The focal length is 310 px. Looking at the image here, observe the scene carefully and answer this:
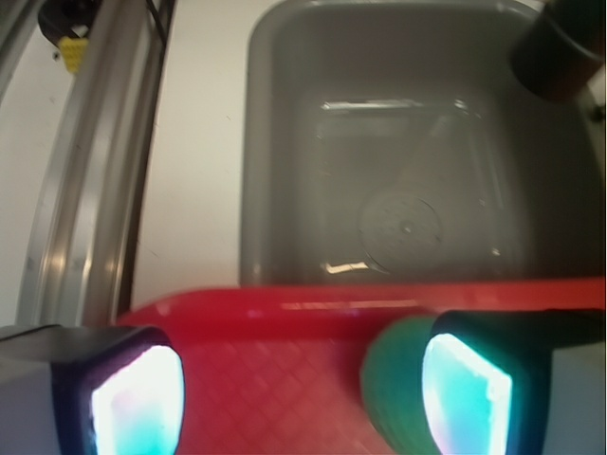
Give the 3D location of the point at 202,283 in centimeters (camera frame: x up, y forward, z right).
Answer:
(-2.1, 13.0, -3.6)

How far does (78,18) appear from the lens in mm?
177

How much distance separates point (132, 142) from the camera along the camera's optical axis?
148 mm

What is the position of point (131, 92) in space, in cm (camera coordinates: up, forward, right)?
(7.1, 15.3, -8.0)

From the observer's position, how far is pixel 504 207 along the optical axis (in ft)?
0.591

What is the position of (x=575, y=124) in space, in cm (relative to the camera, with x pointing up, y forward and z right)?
(5.6, 14.6, 14.9)

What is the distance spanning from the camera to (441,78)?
196mm

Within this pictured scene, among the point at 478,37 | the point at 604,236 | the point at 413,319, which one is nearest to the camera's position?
the point at 413,319

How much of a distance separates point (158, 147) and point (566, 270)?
21.1cm

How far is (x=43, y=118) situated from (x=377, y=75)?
0.657 ft

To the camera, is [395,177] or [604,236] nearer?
[604,236]

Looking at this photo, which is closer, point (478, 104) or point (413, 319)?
point (413, 319)

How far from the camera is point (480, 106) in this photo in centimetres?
19.9

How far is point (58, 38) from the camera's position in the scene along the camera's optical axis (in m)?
0.174

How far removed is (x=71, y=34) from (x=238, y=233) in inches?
6.59

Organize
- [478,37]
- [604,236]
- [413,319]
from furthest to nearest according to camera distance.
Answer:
[478,37]
[604,236]
[413,319]

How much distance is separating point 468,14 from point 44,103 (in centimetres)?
24.9

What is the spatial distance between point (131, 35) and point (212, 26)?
1.79 inches

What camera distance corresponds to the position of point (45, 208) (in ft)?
0.413

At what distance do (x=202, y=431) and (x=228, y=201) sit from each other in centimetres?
9.1

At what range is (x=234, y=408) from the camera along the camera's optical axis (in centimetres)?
10.7

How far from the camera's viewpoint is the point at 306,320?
10.4 centimetres

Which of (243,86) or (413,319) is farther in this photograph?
(243,86)
